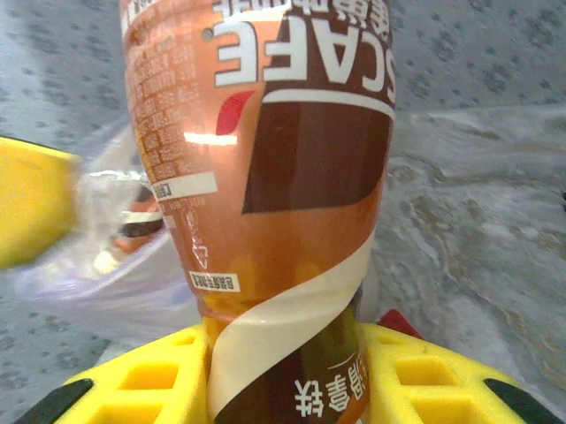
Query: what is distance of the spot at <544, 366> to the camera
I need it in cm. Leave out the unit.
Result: 31.1
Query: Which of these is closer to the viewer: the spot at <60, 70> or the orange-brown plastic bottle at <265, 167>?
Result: orange-brown plastic bottle at <265, 167>
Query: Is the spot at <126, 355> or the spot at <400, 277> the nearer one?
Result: spot at <126, 355>
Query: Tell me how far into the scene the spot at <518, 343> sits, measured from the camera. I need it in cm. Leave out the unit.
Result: 33.1
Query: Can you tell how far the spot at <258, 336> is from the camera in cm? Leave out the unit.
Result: 6.2
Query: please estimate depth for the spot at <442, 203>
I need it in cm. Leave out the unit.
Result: 46.3
